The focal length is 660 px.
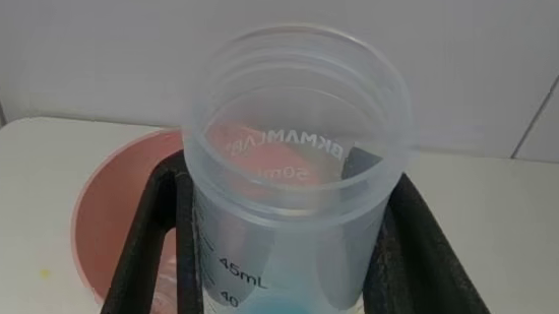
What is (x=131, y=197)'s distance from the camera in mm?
408

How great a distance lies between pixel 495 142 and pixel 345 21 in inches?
6.61

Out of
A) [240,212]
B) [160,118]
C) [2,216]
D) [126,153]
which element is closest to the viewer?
[240,212]

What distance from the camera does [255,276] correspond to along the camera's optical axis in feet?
0.350

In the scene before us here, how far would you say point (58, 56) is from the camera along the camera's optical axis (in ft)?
1.493

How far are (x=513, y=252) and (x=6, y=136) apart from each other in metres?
0.384

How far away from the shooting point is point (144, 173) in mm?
411

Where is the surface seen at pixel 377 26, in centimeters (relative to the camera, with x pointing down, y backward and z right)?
(-8.2, -43.0, 6.1)

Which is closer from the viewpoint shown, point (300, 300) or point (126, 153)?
point (300, 300)

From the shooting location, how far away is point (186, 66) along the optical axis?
46.0cm

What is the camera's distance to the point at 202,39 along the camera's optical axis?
44.0cm

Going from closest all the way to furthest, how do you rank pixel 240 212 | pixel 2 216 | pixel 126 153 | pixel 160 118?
pixel 240 212, pixel 126 153, pixel 2 216, pixel 160 118

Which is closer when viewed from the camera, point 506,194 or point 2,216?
point 2,216

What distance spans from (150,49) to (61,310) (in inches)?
7.28

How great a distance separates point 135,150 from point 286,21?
127mm

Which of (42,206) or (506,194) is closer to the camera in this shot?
(42,206)

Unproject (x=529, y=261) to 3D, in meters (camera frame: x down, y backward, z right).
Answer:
(0.073, -0.469, 0.172)

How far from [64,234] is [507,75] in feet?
1.057

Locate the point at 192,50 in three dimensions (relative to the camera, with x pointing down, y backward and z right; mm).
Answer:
(-72, -448, -60)

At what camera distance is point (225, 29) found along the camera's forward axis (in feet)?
1.421

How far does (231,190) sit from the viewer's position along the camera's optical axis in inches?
3.79

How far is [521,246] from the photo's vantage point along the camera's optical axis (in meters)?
0.477

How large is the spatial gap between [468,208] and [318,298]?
1.327 ft
